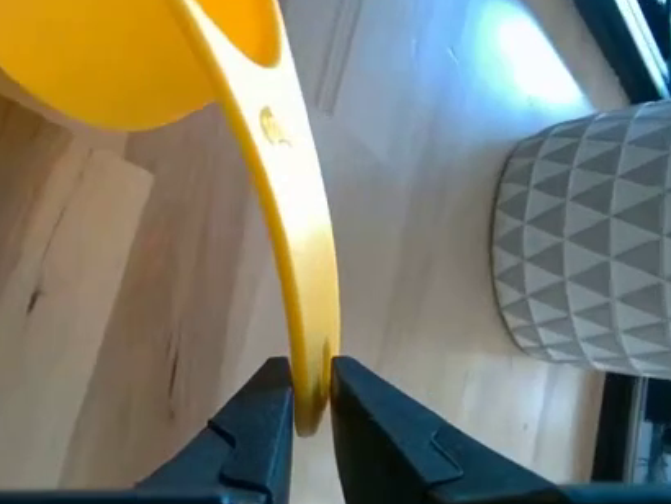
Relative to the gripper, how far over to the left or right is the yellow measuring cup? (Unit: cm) 3.7 cm left
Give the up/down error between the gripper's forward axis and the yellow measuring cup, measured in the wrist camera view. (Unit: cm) 6.1 cm up
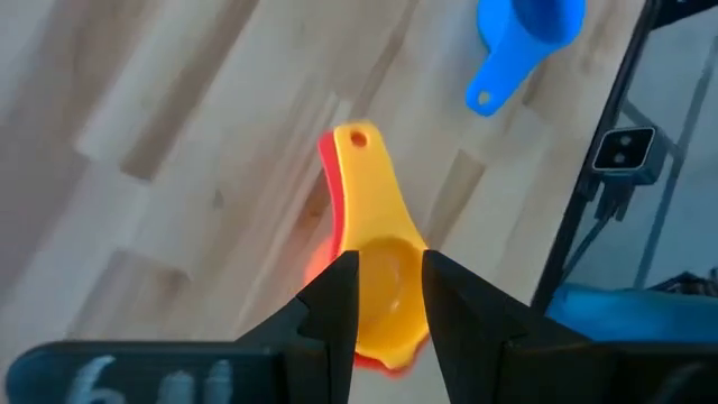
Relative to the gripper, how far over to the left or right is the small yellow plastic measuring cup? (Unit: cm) 0.3 cm left
